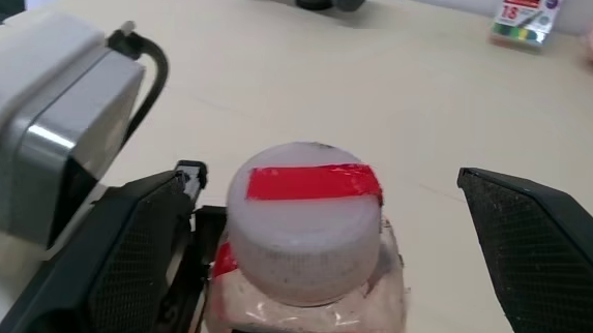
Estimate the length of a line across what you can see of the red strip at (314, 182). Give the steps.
Physical size ≈ 3.0 cm
Edges: (250, 181), (379, 184)
Size in the image = √((379 − 250)² + (184 − 181)²) = 129 px
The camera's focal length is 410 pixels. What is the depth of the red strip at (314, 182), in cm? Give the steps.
Distance = focal length × physical size / size in the image = 410 × 3.0 / 129 = 9.5 cm
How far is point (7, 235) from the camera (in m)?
0.090
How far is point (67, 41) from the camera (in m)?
0.094
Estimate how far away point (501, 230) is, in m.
0.084
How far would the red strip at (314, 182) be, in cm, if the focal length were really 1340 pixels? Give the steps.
Distance = focal length × physical size / size in the image = 1340 × 3.0 / 129 = 31.2 cm
